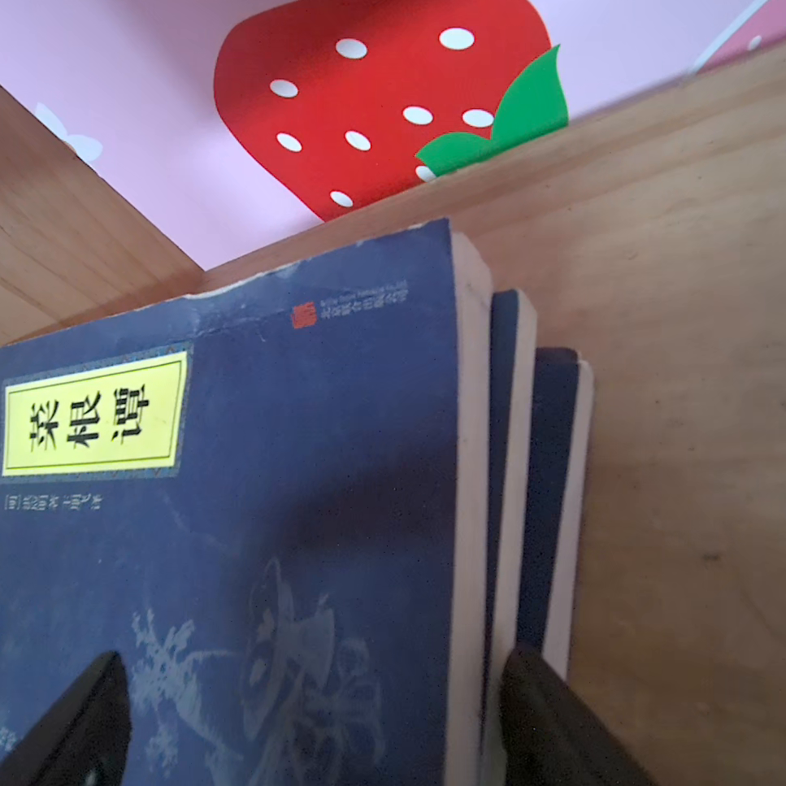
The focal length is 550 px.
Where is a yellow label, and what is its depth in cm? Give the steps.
Location: (98, 419)
Edges: (92, 370), (98, 472)
Apparent size = √((98 - 92)² + (472 - 370)²) = 102 px
Actual size ≈ 2.9 cm
Distance from the camera = focal length · actual size / apparent size = 550 · 2.9 / 102 = 15.6 cm
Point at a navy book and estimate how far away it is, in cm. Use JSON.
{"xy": [234, 514], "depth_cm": 12.4}
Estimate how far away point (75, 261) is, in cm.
24.5
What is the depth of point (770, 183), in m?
0.135
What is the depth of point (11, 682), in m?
0.158
